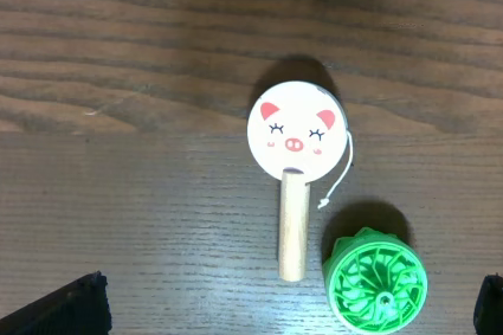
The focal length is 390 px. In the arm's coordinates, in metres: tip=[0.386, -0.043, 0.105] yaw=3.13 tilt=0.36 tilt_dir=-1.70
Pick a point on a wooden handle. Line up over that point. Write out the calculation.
Wooden handle: pixel (296, 188)
Where the gripper would land: (275, 200)
Error right in the image ≈ 0.010 m
Error up in the image ≈ 0.010 m
Image right, in the arm's axes = (cos(yaw), sin(yaw)) = (cos(3.13), sin(3.13)) = (-1.000, 0.012)
Image up, in the arm's axes = (-sin(yaw), cos(yaw)) = (-0.012, -1.000)
Move = error right * image right + error up * image up = 0.010 * (-1.000, 0.012) + 0.010 * (-0.012, -1.000) = (-0.010, -0.010) m
Goal = tip + move = (0.386, -0.043) + (-0.010, -0.010) = (0.376, -0.053) m
Length of the move = sqrt((-0.010)^2 + (-0.010)^2) = 0.014 m
Already lined up (within 0.02 m)? 0.014 < 0.02, so yes
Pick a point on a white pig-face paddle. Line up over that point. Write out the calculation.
White pig-face paddle: pixel (298, 135)
Where the gripper would land: (275, 200)
Error right in the image ≈ 0.011 m
Error up in the image ≈ 0.036 m
Image right, in the arm's axes = (cos(yaw), sin(yaw)) = (cos(3.13), sin(3.13)) = (-1.000, 0.012)
Image up, in the arm's axes = (-sin(yaw), cos(yaw)) = (-0.012, -1.000)
Move = error right * image right + error up * image up = 0.011 * (-1.000, 0.012) + 0.036 * (-0.012, -1.000) = (-0.011, -0.036) m
Goal = tip + move = (0.386, -0.043) + (-0.011, -0.036) = (0.375, -0.079) m
Length of the move = sqrt((-0.011)^2 + (-0.036)^2) = 0.038 m
Already lined up (within 0.02 m)? 0.038 >= 0.02, so no
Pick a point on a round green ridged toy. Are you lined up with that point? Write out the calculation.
Round green ridged toy: pixel (374, 272)
Where the gripper would land: (275, 200)
Error right in the image ≈ 0.049 m
Error up in the image ≈ -0.030 m
Image right, in the arm's axes = (cos(yaw), sin(yaw)) = (cos(3.13), sin(3.13)) = (-1.000, 0.012)
Image up, in the arm's axes = (-sin(yaw), cos(yaw)) = (-0.012, -1.000)
Move = error right * image right + error up * image up = 0.049 * (-1.000, 0.012) + (-0.030) * (-0.012, -1.000) = (-0.049, 0.031) m
Goal = tip + move = (0.386, -0.043) + (-0.049, 0.031) = (0.337, -0.012) m
Length of the move = sqrt((-0.049)^2 + 0.031^2) = 0.058 m
Lined up (within 0.02 m)? 0.058 >= 0.02, so no
